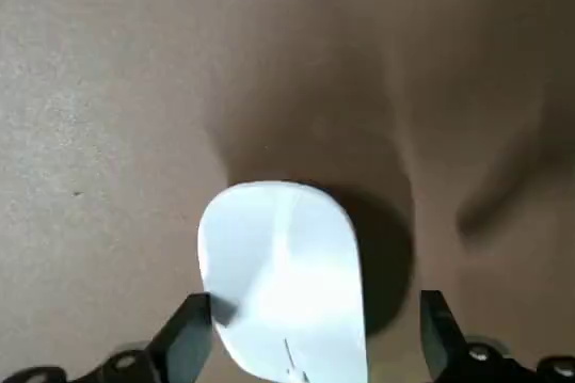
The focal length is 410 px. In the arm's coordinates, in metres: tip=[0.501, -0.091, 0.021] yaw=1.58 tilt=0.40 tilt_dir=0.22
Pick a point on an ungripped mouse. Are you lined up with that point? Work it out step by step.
Ungripped mouse: at (283, 265)
Where the gripper would land: (319, 300)
Error right in the picture: about -0.011 m
Error up in the picture: about 0.024 m
Picture right, in the arm's axes = (cos(yaw), sin(yaw)) = (cos(1.58), sin(1.58)) = (-0.009, 1.000)
Picture up, in the arm's axes = (-sin(yaw), cos(yaw)) = (-1.000, -0.009)
Move = error right * picture right + error up * picture up = -0.011 * (-0.009, 1.000) + 0.024 * (-1.000, -0.009) = (-0.024, -0.011) m
Goal = tip + move = (0.501, -0.091) + (-0.024, -0.011) = (0.477, -0.102) m
Length of the move = sqrt((-0.024)^2 + (-0.011)^2) = 0.026 m
Lined up (within 0.02 m)? 0.026 >= 0.02, so no
